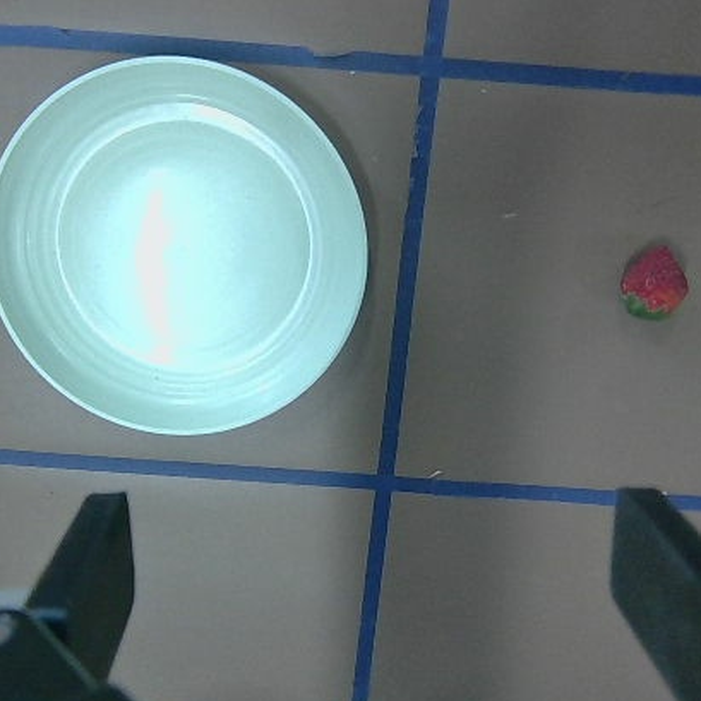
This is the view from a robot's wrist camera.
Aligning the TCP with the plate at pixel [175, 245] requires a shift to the left.
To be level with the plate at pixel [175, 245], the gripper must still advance 0.28 metres.
